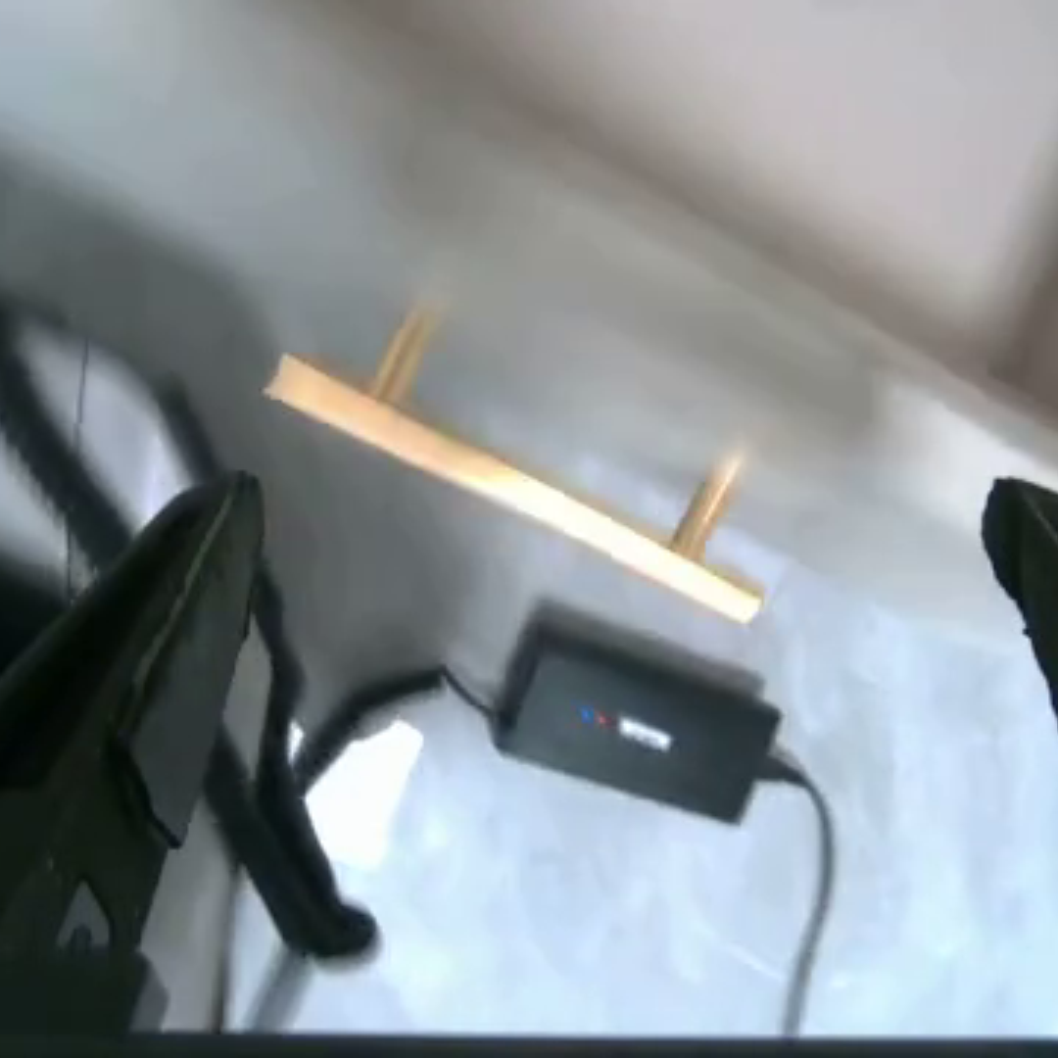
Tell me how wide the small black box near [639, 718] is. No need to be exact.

Approximately 12 cm.

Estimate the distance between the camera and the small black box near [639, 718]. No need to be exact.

Roughly 79 cm.

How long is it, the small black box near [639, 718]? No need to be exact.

Estimated 24 cm.

